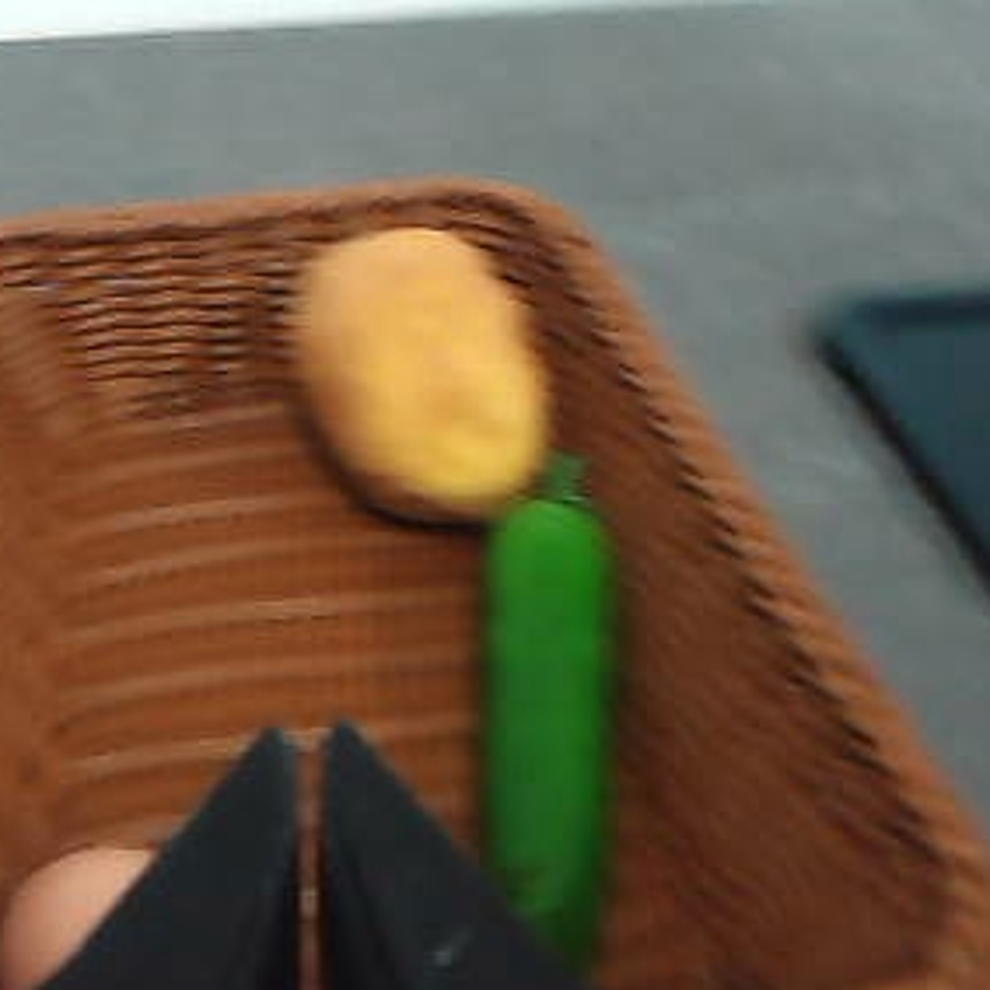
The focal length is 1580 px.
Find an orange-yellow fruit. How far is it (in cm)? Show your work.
Position in the image: (421, 369)
Edges: (310, 413), (533, 342)
Size in the image = √((533 − 310)² + (413 − 342)²) = 234 px
Real size ≈ 6.1 cm
Depth = focal length × real size ÷ size in the image = 1580 × 6.1 ÷ 234 = 41.2 cm
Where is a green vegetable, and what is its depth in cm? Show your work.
Position in the image: (554, 673)
Edges: (481, 715), (617, 715)
Size in the image = 617 − 481 = 136 px
Real size ≈ 2.9 cm
Depth = focal length × real size ÷ size in the image = 1580 × 2.9 ÷ 136 = 33.7 cm
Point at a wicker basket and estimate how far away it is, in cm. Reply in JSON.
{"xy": [43, 606], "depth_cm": 39.3}
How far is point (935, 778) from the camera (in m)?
0.280
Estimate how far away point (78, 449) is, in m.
0.454
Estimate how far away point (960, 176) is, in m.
0.610
